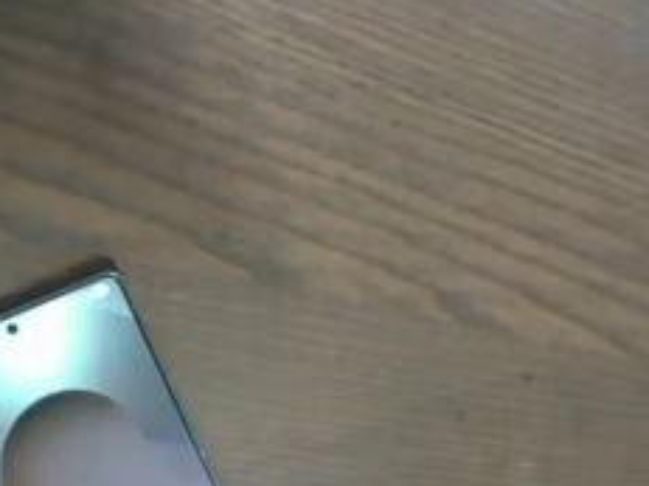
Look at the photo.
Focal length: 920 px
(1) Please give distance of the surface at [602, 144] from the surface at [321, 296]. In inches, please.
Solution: 7 in
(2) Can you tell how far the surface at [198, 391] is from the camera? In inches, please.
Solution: 12 in
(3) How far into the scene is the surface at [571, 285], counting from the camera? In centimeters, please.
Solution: 41 cm
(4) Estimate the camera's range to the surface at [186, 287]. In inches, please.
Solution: 13 in
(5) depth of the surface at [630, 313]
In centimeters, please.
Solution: 42 cm
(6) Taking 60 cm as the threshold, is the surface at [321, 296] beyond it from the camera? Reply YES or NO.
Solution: NO
